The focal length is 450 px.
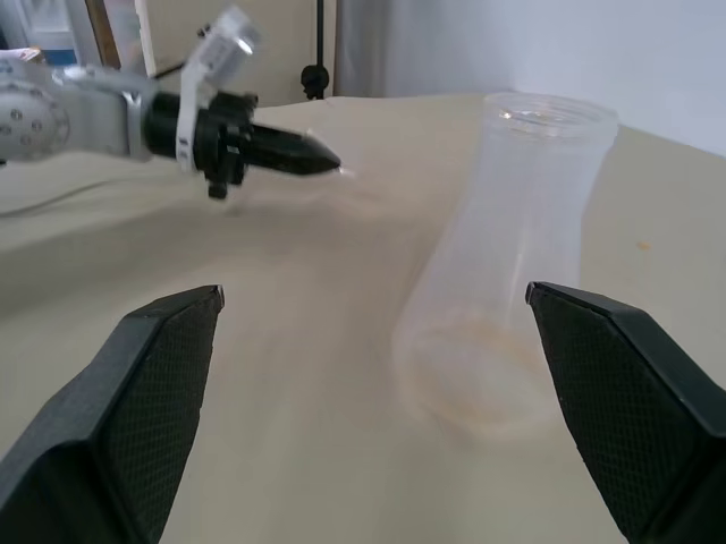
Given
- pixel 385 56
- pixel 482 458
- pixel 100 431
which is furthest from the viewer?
pixel 385 56

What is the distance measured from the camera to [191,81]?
0.291 meters

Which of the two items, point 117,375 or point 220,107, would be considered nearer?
point 117,375

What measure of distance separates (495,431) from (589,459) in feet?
0.420

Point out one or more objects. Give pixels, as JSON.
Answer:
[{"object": "bottle", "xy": [511, 261]}]

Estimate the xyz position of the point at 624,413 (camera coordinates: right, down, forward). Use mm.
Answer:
(41, 22, 68)

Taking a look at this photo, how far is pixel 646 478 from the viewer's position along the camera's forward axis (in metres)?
0.065

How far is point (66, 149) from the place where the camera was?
0.305m

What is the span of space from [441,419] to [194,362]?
14.8cm

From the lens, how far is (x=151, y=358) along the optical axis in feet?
0.217

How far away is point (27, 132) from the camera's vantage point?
0.279 meters

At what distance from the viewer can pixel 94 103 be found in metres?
0.295

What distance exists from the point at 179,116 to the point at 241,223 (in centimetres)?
8.9

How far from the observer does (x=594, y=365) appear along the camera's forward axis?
7.6 centimetres

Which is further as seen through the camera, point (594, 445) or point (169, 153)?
point (169, 153)

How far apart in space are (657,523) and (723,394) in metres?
0.020

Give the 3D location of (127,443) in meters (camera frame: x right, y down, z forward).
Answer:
(-0.031, 0.023, 0.060)

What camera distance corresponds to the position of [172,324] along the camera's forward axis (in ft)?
0.244
